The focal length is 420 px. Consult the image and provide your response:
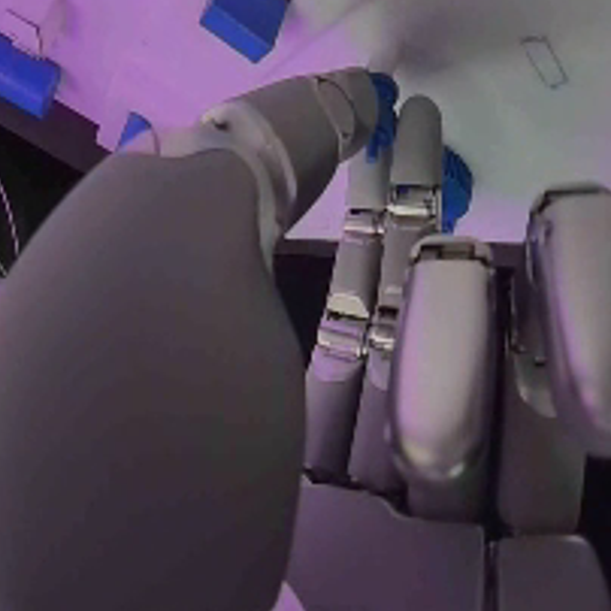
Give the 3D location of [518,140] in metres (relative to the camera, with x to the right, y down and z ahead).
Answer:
(0.082, -0.048, 0.140)

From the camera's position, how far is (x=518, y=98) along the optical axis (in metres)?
0.12

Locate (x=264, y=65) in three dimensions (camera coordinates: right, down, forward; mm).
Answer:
(-15, -76, 151)

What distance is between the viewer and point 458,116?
0.474 ft

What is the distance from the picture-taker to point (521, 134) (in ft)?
0.45

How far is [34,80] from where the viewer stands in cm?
21.8

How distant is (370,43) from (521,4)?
53 mm

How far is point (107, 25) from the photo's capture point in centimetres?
16.9

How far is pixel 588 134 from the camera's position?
0.12m

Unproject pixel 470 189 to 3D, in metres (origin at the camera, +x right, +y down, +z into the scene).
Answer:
(0.073, -0.040, 0.171)

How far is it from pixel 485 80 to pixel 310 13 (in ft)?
0.20

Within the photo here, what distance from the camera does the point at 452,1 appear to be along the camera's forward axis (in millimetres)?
99

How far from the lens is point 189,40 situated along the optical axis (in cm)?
15.9

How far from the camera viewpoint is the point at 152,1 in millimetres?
139
